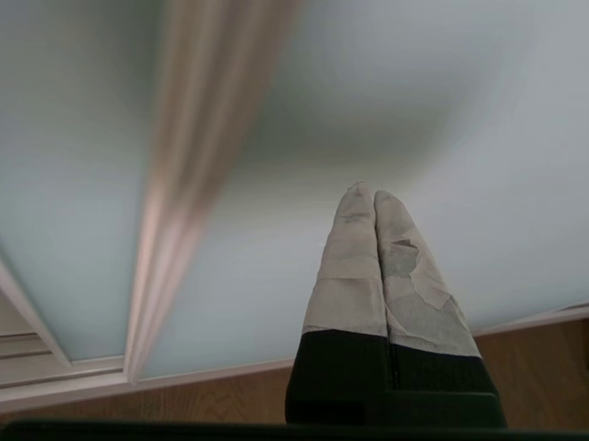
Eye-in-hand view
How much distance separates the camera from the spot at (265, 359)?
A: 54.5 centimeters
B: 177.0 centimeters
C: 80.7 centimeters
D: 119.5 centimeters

C

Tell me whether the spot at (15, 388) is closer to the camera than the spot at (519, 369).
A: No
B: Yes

B

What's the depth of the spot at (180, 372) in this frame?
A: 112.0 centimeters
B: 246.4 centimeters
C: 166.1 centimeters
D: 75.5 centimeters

D

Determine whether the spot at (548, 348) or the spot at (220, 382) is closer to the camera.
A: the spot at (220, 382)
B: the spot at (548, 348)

A

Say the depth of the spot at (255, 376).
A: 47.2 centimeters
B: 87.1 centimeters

B

